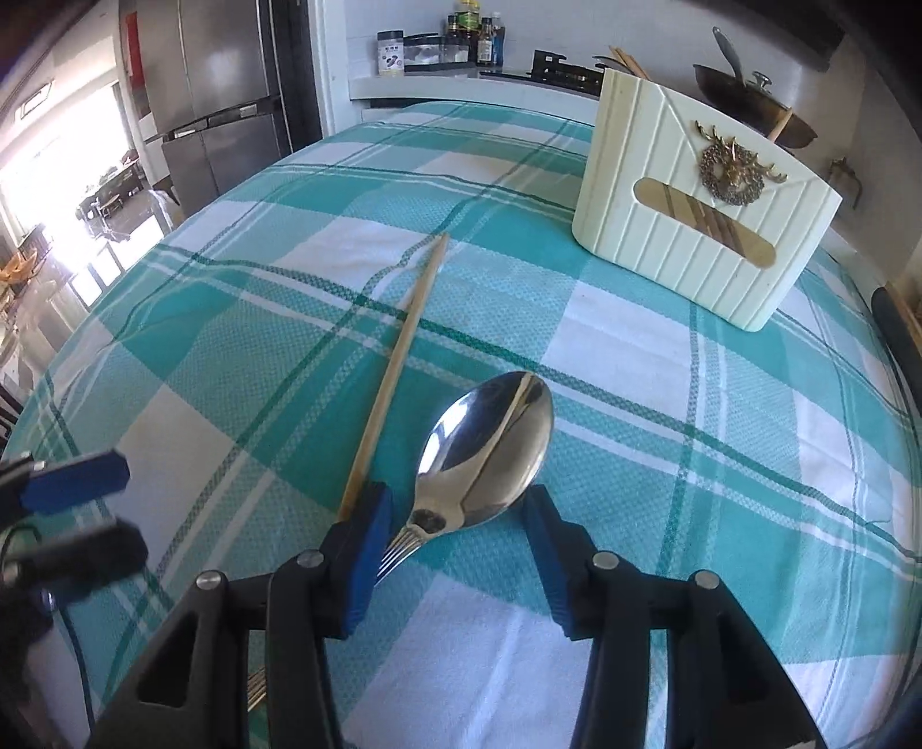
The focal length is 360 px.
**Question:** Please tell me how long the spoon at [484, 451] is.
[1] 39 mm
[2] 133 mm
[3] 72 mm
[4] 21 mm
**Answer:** 3

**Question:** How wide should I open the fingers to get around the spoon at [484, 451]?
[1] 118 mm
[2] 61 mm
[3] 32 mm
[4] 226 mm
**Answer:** 3

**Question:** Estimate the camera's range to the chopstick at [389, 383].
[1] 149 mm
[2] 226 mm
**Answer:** 1

